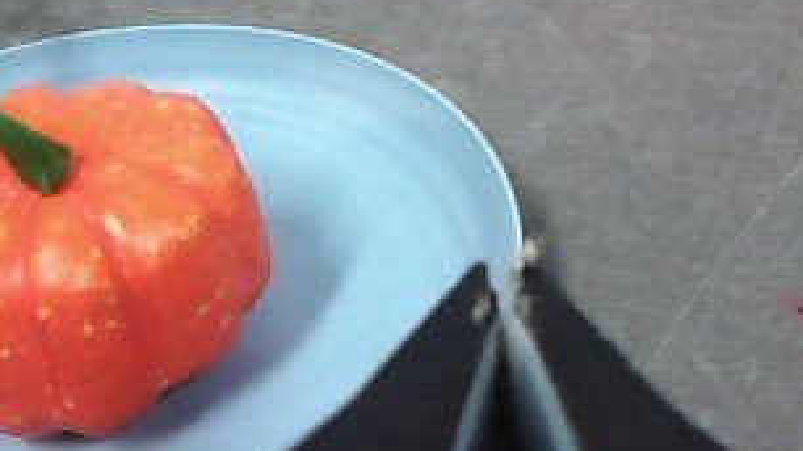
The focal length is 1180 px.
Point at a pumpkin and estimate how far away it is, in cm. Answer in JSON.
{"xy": [77, 253], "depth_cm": 23.5}
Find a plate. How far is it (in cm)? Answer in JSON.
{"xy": [350, 145], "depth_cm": 33.8}
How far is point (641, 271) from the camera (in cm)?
30.5
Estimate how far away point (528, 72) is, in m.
0.38
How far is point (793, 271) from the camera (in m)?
0.30
